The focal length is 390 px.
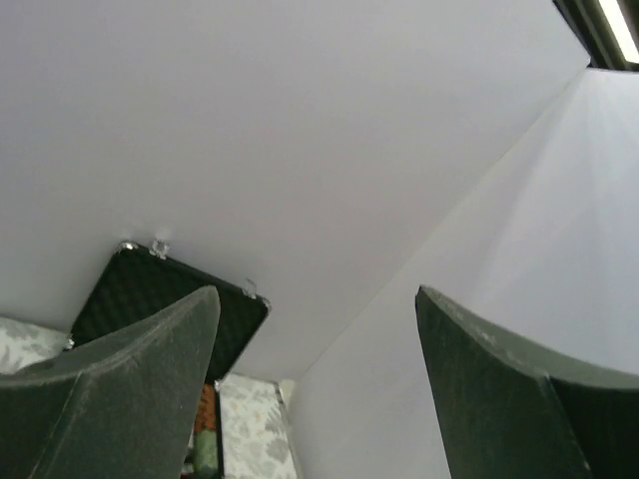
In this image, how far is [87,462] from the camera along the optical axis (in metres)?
0.069

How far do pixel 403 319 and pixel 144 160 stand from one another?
1.901 feet

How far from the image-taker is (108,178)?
1.967 feet

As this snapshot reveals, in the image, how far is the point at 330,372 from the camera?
3.045ft

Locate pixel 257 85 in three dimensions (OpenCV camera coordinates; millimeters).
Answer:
(-95, -240, 592)

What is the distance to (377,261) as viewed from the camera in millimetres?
873

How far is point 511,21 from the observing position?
2.145 feet

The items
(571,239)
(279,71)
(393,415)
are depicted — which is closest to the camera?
(279,71)

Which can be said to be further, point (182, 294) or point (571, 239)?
point (182, 294)

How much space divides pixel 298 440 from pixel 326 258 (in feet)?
1.444

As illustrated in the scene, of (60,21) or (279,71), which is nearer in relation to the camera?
(60,21)

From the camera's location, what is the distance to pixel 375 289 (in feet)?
3.018

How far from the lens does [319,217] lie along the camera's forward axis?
0.760 m

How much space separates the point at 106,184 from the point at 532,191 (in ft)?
2.412

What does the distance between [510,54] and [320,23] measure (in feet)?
1.169

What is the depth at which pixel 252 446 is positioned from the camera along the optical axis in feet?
2.540

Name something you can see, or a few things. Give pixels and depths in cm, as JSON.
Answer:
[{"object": "black case", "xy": [150, 289], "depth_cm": 68.4}]

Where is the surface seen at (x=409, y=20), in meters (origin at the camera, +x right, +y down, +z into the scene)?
(0.139, -0.346, 0.602)
